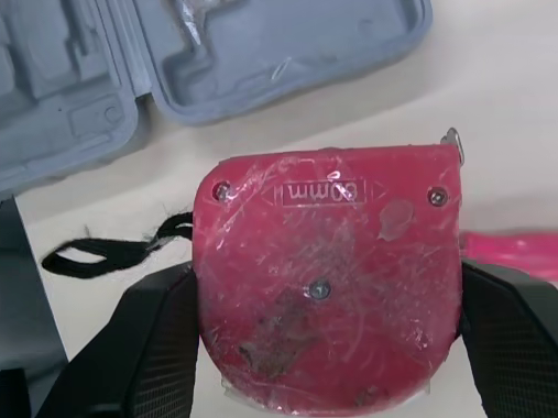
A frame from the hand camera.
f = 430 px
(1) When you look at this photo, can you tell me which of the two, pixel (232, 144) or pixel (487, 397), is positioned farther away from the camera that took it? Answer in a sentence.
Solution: The more distant is pixel (232, 144).
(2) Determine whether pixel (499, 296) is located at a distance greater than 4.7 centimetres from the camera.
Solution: yes
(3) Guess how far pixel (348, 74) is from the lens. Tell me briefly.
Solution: Maybe 19.9 centimetres.
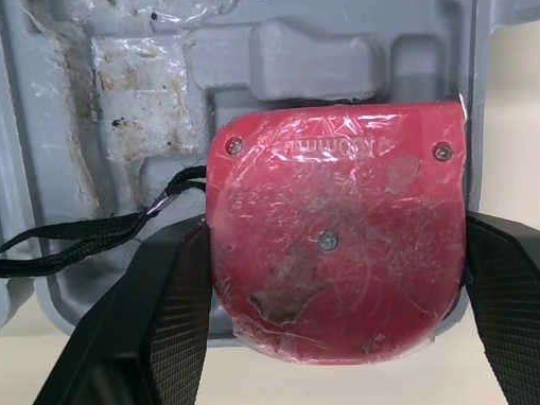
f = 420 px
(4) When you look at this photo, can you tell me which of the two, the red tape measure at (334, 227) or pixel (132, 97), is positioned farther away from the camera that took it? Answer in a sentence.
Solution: The more distant is pixel (132, 97).
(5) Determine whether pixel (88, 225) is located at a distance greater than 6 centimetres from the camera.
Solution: yes
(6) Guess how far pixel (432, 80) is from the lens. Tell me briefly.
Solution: Maybe 11.0 centimetres.
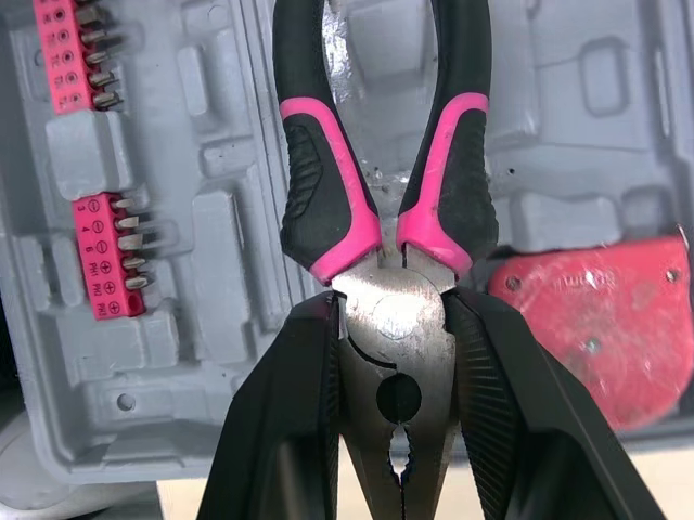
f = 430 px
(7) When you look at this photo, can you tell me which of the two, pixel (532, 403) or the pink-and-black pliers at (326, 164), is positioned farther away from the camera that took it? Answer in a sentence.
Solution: The more distant is the pink-and-black pliers at (326, 164).
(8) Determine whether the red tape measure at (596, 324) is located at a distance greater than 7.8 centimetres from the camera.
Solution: yes
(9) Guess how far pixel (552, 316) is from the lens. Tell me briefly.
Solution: Maybe 13.6 centimetres.
